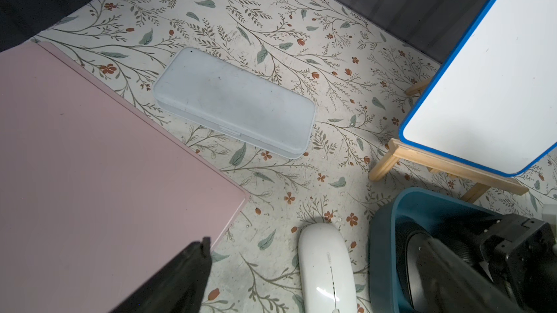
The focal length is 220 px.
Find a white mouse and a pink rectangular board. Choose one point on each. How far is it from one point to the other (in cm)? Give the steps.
White mouse: at (327, 281), depth ≈ 23.6 cm
Pink rectangular board: at (108, 195), depth ≈ 22.6 cm
Gap in the image plane ≈ 24.2 cm
Depth gap = 23.6 − 22.6 = 1.0 cm
Total distance = √(gap in the image plane² + depth gap²) = √(24.2² + 1.0²) = 24.2 cm
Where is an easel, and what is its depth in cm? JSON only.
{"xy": [437, 164], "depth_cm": 29.0}
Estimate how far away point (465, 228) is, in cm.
29.8
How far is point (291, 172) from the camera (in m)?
0.308
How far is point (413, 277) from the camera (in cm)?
27.4
